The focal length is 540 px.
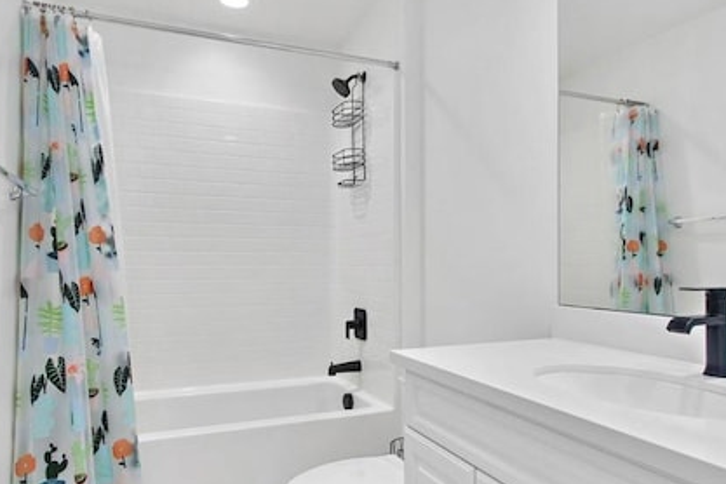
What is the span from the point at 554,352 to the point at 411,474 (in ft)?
1.57

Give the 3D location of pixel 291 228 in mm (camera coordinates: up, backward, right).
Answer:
(75, -3272, -435)

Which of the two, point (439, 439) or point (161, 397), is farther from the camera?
point (161, 397)

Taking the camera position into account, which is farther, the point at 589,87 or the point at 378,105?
the point at 378,105

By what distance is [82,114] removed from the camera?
1.96 m

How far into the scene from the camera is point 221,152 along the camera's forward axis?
314cm

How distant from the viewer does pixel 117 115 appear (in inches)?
116

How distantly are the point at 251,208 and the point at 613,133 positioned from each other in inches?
85.8

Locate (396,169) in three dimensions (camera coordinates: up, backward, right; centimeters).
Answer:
(34, -255, 16)

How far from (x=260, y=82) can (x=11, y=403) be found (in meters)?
2.17

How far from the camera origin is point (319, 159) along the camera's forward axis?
3358 mm

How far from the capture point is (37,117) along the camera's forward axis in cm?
188

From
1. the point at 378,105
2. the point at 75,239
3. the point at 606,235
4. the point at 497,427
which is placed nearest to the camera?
the point at 497,427

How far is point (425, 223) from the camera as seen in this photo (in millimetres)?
2429

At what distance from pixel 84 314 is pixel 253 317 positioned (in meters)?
1.27

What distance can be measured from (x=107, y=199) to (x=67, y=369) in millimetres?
631

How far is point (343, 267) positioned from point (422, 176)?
3.07 ft

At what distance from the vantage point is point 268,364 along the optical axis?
3144 mm

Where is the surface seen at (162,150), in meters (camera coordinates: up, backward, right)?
(0.51, -3.02, -1.12)

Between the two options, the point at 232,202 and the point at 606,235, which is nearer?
the point at 606,235

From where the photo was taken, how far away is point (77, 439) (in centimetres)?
180

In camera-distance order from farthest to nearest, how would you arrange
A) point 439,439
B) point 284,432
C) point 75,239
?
1. point 284,432
2. point 75,239
3. point 439,439

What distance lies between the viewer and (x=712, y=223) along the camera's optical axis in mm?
1200
